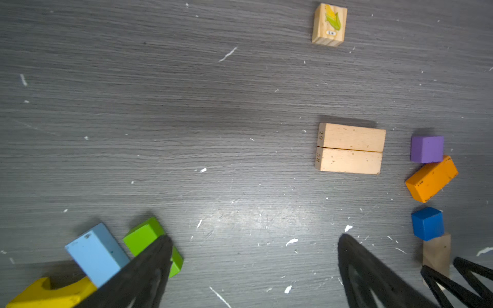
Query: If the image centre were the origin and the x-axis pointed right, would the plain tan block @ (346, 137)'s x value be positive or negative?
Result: Positive
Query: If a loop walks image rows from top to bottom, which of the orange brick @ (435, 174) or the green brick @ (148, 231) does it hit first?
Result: The orange brick
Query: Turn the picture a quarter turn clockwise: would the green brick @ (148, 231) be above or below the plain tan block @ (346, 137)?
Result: Above
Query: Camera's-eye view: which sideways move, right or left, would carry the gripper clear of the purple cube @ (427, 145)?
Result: Left
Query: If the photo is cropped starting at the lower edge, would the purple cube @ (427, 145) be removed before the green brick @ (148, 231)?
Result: No
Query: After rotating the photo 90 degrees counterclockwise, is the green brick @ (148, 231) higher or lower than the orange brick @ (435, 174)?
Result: Lower
